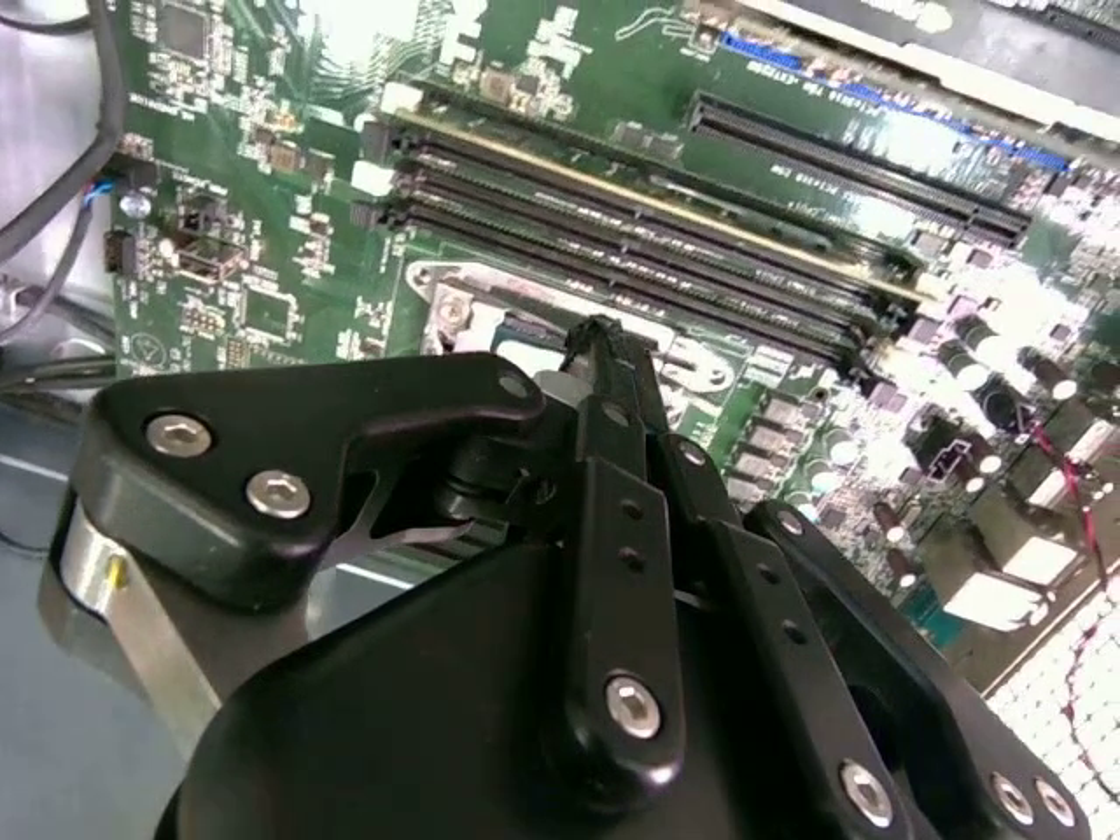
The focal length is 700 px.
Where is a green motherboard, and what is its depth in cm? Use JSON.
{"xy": [403, 175], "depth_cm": 18.0}
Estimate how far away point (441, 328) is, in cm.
21.3
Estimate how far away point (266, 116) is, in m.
0.190
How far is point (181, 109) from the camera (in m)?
0.192
